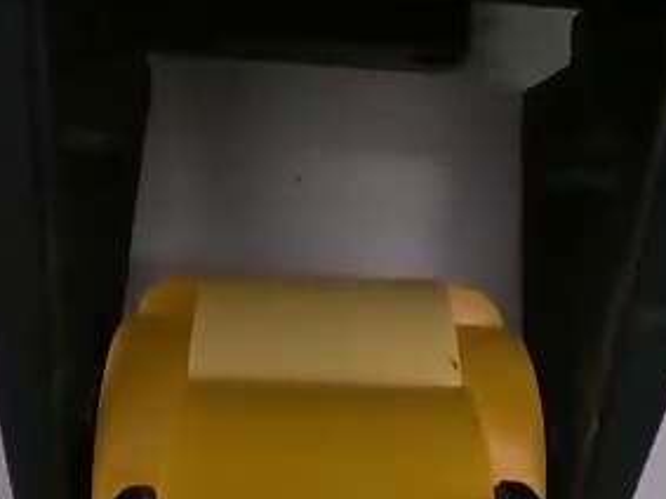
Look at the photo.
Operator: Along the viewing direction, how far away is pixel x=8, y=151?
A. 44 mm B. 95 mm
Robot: B
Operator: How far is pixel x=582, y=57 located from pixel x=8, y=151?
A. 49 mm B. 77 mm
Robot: B
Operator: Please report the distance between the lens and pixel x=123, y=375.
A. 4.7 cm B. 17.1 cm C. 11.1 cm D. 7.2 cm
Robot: C
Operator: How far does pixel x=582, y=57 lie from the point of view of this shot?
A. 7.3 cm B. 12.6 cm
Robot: B
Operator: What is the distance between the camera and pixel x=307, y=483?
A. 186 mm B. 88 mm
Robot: B
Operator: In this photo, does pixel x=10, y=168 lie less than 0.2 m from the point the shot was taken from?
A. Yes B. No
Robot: A
